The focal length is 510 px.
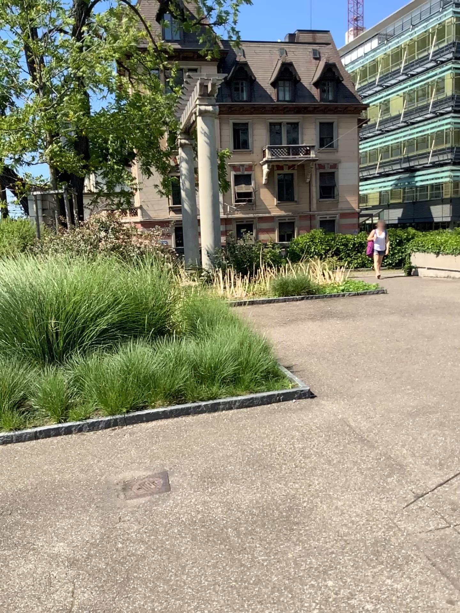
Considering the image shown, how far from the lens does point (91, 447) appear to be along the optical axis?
359 centimetres

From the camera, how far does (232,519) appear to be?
2.58 m

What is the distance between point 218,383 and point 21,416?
162 cm

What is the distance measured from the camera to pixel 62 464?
11.0 ft

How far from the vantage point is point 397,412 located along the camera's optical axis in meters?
3.80

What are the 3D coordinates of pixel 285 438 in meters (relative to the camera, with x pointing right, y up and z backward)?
(0.39, -0.96, -3.51)

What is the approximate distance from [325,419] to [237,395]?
32.3 inches

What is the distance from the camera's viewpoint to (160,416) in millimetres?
4098

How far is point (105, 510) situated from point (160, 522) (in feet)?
1.18

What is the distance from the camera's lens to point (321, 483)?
9.39 ft

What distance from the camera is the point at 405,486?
2758 mm

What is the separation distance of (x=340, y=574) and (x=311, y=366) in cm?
295

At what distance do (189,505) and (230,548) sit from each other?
1.53 feet

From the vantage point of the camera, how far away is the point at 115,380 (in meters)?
4.16

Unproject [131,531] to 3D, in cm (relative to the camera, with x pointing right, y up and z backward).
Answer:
(-49, -116, -254)

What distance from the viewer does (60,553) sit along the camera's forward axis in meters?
2.40

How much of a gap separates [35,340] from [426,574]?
3721 mm

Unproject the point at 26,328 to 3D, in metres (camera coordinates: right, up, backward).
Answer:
(-1.79, -0.25, -4.49)
